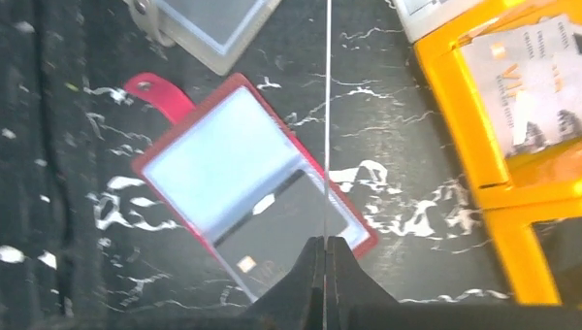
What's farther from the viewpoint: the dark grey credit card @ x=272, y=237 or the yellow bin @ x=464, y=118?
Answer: the dark grey credit card
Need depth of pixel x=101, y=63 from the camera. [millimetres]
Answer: 318 millimetres
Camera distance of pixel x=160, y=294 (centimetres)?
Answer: 32.5 centimetres
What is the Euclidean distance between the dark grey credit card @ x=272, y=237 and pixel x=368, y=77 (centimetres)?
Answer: 13.3 centimetres
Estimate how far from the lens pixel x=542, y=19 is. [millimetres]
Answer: 284 millimetres
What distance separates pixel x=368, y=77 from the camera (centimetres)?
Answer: 30.2 centimetres
